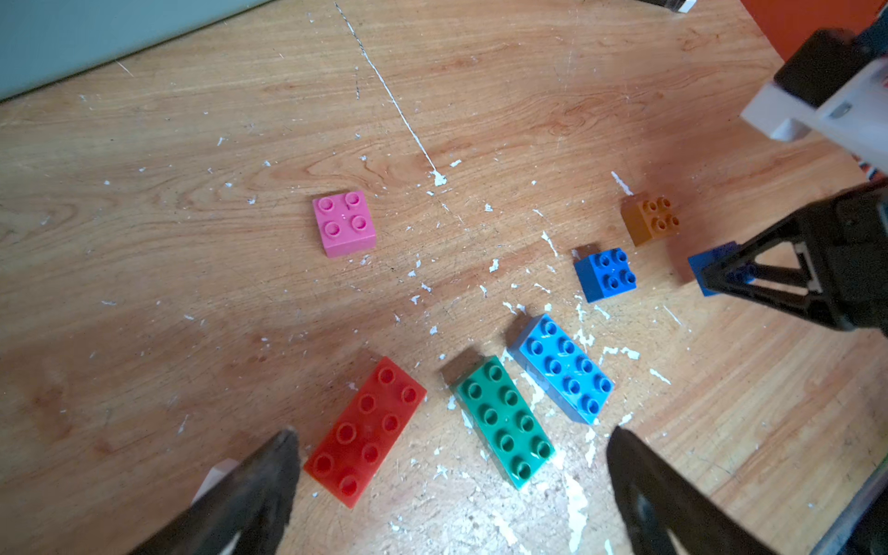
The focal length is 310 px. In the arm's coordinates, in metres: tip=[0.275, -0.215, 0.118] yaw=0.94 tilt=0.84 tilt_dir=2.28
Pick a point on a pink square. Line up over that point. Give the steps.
Pink square: pixel (347, 228)
Spot straight below the gripper: (411, 419)
Gap right in the image ~ -0.045 m
Gap up in the image ~ 0.104 m
Image right, in the arm's axes = (cos(yaw), sin(yaw)) = (cos(0.94), sin(0.94)) = (0.590, 0.808)
Image up, in the arm's axes = (-sin(yaw), cos(yaw)) = (-0.808, 0.590)
Move = gap right * image right + gap up * image up = -0.045 * (0.590, 0.808) + 0.104 * (-0.808, 0.590) = (-0.111, 0.025) m
Target = tip + move = (0.275, -0.215) + (-0.111, 0.025) = (0.164, -0.190) m
Length of the move = sqrt((-0.111)**2 + 0.025**2) = 0.114 m
Lined up before the move (within 0.02 m)? 0.114 >= 0.02, so no
